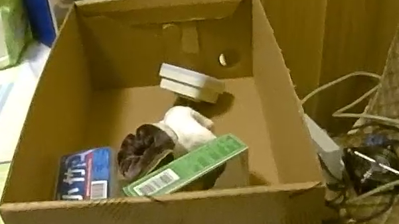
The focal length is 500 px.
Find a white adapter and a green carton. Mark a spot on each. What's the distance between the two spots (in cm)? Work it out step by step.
White adapter: at (189, 82), depth ≈ 54.5 cm
Green carton: at (186, 166), depth ≈ 43.3 cm
Gap across the image ≈ 9.6 cm
Depth gap = 54.5 - 43.3 = 11.2 cm
Straight-line distance = √(gap across the image² + depth gap²) = √(9.6² + 11.2²) = 14.8 cm
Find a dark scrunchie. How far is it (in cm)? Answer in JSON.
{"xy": [142, 145], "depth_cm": 45.3}
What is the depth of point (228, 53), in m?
0.603
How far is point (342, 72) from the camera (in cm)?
108.1
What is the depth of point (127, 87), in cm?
62.8
